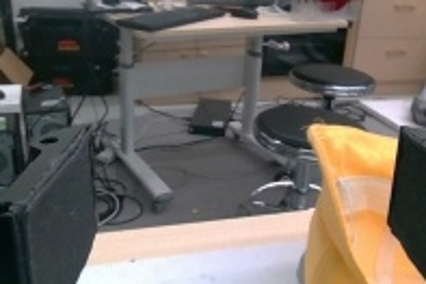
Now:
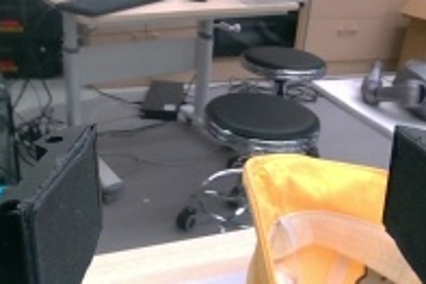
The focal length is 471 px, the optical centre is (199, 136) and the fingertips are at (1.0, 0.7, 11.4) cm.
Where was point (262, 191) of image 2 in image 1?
[324, 153]
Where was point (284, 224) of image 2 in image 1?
[343, 185]
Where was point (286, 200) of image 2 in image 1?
[344, 164]
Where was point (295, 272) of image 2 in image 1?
[351, 232]
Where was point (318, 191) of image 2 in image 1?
[373, 159]
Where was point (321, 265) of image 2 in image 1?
[374, 231]
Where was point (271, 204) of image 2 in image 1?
[331, 166]
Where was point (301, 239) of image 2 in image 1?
[357, 203]
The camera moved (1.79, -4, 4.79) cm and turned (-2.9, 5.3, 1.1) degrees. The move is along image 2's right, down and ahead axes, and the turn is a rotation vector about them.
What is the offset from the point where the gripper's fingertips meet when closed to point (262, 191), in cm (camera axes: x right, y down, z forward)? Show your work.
Same point in image 1: (324, 153)
Lens distortion: small
With the camera's turn undone = (324, 153) rotated by (2.9, -5.3, -1.1) degrees = (278, 127)
Disparity in y = 127 - 191 = -64 px
Pixels from centre = 127 - 136 = -9 px
Depth = (focal length * move down - pixels from centre * move ahead) / disparity = (471 * (-4) - (-9) * 4.79) / (-64) = (-1884 - (-43.11)) / (-64) = -1840.89 / (-64) = 28.8 cm
Right of the camera = (x - centre x) * depth / focal length = (262 - 199) * 28.8 / 471 = 3.9 cm
Down from the camera = (y - centre y) * depth / focal length = (191 - 136) * 28.8 / 471 = 3.4 cm
Offset = (right, down, depth) - fingertips = (3.9, 3.4, 28.8) - (1.0, 0.7, 11.4) = (2.9, 2.7, 17.4) cm
Between the fingers? no
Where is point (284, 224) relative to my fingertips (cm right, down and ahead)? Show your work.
Same point in image 1: (343, 185)
Lens distortion: small
With the camera's turn undone = (343, 185) rotated by (2.9, -5.3, -1.1) degrees = (297, 158)
Disparity in y = 158 - 224 = -66 px
Pixels from centre = 158 - 136 = 22 px
Depth = (focal length * move down - pixels from centre * move ahead) / disparity = (471 * (-4) - 22 * 4.79) / (-66) = (-1884 - 105.38) / (-66) = -1989.38 / (-66) = 30.1 cm
Right of the camera = (x - centre x) * depth / focal length = (284 - 199) * 30.1 / 471 = 5.4 cm
Down from the camera = (y - centre y) * depth / focal length = (224 - 136) * 30.1 / 471 = 5.6 cm
Offset = (right, down, depth) - fingertips = (5.4, 5.6, 30.1) - (1.0, 0.7, 11.4) = (4.4, 4.9, 18.7) cm
Between the fingers? no
